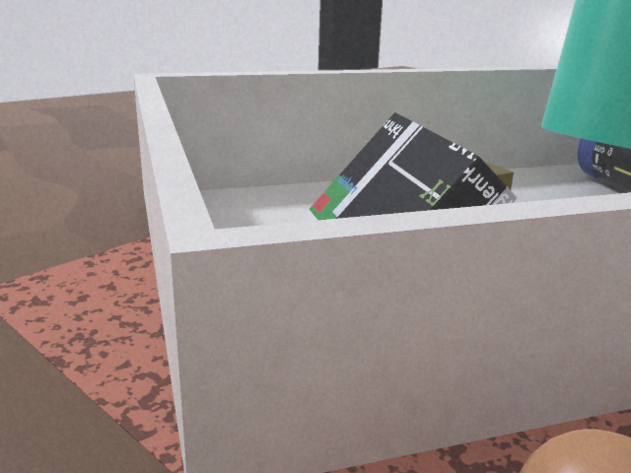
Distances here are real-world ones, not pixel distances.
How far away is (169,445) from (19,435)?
48mm

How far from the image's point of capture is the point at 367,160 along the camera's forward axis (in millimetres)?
280

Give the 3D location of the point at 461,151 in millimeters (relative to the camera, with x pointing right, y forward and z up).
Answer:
(55, 231, 32)

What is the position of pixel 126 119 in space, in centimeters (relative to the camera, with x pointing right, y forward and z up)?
(-17.9, 58.4, 11.1)

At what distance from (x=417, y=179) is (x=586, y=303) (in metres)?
0.082

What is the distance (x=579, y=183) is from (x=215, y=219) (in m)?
0.255

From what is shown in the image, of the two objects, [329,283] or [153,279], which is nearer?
[329,283]

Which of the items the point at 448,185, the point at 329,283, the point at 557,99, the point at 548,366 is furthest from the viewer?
the point at 557,99

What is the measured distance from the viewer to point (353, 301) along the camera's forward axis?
159 mm

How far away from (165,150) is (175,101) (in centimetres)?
16.3

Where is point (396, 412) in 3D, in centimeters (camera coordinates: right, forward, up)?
(2.4, 17.9, -5.1)

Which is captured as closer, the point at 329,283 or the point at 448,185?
the point at 329,283

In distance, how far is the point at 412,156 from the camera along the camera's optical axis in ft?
0.833

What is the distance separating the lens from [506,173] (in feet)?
1.092

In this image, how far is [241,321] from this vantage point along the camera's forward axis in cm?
15.2

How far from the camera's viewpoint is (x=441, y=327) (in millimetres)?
172

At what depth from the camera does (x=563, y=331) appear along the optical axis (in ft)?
0.611

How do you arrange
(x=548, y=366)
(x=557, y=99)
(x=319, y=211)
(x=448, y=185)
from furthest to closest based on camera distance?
1. (x=557, y=99)
2. (x=319, y=211)
3. (x=448, y=185)
4. (x=548, y=366)

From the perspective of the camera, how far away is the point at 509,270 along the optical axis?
0.171 meters

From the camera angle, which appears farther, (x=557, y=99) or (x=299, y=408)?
(x=557, y=99)

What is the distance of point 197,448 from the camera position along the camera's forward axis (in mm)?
163

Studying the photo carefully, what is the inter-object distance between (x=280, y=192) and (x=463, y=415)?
9.18 inches

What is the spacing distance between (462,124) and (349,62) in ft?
9.619
